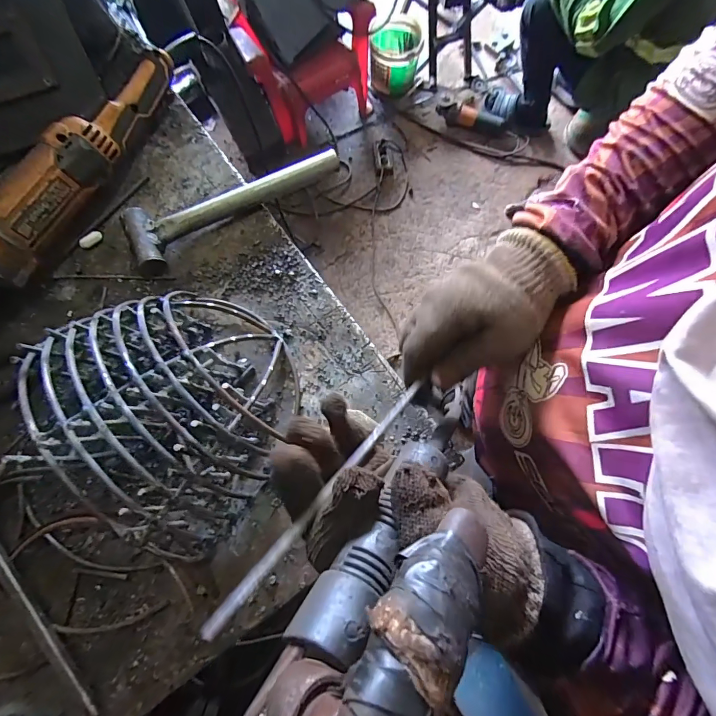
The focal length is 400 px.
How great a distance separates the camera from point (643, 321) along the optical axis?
8.80 inches

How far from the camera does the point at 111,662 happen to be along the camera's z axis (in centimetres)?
34.6

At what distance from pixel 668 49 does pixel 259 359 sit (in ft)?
4.661

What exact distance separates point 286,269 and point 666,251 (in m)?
0.324

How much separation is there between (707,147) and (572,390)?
19.0cm

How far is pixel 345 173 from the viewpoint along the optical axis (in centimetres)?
149.9

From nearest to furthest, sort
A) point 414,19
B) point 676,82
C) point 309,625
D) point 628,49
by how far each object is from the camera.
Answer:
point 309,625 < point 676,82 < point 628,49 < point 414,19

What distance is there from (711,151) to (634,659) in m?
0.324

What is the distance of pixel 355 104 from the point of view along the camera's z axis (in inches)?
59.93

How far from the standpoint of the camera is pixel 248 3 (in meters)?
1.149

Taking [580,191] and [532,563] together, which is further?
[580,191]

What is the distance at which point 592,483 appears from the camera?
249 millimetres

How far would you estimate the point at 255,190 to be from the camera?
43.4cm

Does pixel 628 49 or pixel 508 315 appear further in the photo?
pixel 628 49

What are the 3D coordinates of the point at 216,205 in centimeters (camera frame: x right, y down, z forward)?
(-15.2, -16.3, 43.2)

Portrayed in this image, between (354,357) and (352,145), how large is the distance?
1394 mm

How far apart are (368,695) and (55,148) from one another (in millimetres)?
526

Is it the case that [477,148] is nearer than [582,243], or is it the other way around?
[582,243]

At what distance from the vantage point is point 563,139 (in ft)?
4.918

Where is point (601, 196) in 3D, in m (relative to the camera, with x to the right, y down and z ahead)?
(0.172, -0.114, 0.285)

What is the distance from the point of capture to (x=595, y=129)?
1.295m

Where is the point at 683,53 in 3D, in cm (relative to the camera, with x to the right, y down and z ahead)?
(22.2, -20.8, 27.6)

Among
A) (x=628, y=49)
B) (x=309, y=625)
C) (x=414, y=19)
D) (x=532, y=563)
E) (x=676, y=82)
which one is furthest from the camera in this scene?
(x=414, y=19)
